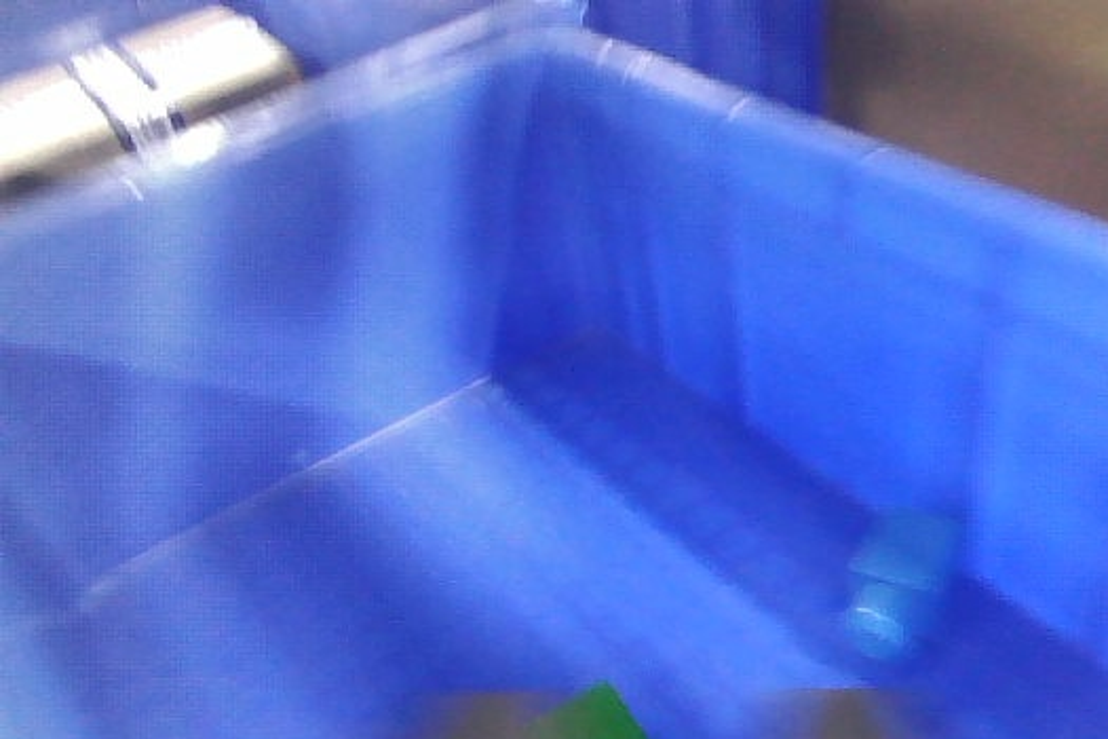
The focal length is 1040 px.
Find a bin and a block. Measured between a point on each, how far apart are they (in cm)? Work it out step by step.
Bin: pixel (887, 319), depth ≈ 38.8 cm
Block: pixel (898, 575), depth ≈ 38.8 cm
Gap in the image plane ≈ 9.5 cm
Depth gap = 38.8 - 38.8 = 0.0 cm
Total distance = √(gap in the image plane² + depth gap²) = √(9.5² + 0.0²) = 9.5 cm
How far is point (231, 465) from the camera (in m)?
0.490
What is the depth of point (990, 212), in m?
0.334
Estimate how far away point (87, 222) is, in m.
0.404
